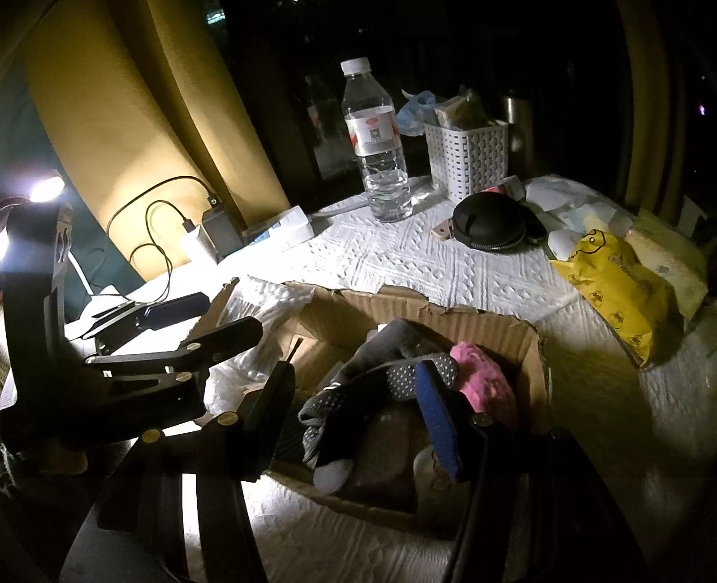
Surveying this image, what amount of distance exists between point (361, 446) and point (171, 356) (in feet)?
0.356

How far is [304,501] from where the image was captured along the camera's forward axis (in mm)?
159

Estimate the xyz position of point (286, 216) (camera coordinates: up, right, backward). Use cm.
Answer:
(11.7, -10.6, -40.5)

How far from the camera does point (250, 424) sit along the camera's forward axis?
0.249 feet

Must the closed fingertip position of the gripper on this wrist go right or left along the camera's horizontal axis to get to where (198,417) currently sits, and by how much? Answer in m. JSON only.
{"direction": "left", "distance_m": 0.068}

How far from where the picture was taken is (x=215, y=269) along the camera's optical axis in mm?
357

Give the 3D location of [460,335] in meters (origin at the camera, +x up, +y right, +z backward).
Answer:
(-0.029, 0.071, -0.174)

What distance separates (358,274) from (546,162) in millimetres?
397

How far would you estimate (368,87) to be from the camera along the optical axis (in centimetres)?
25.3

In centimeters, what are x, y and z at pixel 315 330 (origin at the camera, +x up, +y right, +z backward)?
(-3.5, -3.6, -24.7)

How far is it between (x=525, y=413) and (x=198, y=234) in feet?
1.303

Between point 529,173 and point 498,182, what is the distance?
3.57 inches

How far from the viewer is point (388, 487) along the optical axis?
0.401ft

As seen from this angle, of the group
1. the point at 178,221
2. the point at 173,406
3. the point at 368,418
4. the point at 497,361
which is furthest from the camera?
the point at 178,221

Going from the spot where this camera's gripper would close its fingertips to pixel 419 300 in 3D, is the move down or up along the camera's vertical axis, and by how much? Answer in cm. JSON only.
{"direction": "up", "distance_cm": 3.1}

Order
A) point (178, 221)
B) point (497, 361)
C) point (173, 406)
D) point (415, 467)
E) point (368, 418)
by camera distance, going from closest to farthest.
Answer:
1. point (173, 406)
2. point (415, 467)
3. point (368, 418)
4. point (497, 361)
5. point (178, 221)

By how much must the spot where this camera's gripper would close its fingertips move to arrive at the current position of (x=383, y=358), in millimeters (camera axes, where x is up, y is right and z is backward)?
(-5, 17, -38)

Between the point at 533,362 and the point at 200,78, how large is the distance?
416 mm

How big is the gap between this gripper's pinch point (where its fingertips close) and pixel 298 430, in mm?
57

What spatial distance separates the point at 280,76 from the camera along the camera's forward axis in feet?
1.008

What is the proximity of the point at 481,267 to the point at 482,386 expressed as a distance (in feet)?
0.580

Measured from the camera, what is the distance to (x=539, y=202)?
11.60 inches

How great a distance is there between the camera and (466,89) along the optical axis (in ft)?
1.024

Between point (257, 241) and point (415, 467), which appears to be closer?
point (415, 467)

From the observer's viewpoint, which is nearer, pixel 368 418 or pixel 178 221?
pixel 368 418

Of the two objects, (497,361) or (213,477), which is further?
(497,361)

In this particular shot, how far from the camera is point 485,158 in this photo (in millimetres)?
316
